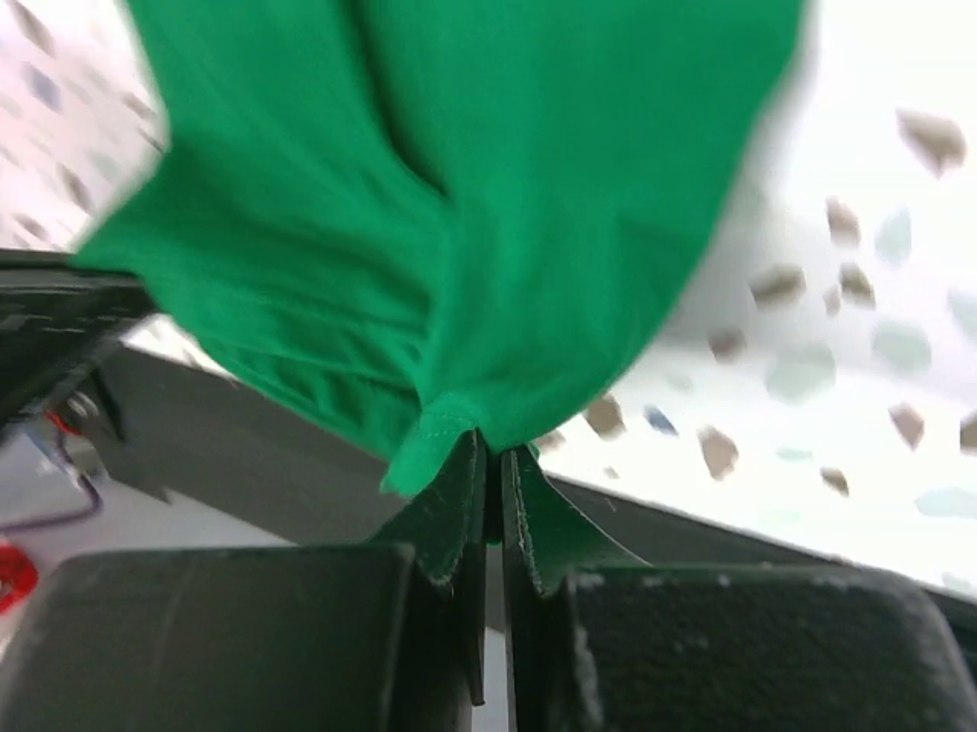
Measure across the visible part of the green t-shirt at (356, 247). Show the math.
Physical size ≈ 18.9 cm
Endpoints: (83, 247), (706, 247)
Apparent size = 706 - 83 = 623 px
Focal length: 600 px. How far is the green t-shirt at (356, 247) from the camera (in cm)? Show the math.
Distance from the camera = focal length · physical size / apparent size = 600 · 18.9 / 623 = 18.2 cm
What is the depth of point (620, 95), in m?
0.155
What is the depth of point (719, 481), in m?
0.206
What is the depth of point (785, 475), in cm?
19.4
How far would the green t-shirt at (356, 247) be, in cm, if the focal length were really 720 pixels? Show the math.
Distance from the camera = focal length · physical size / apparent size = 720 · 18.9 / 623 = 21.8 cm
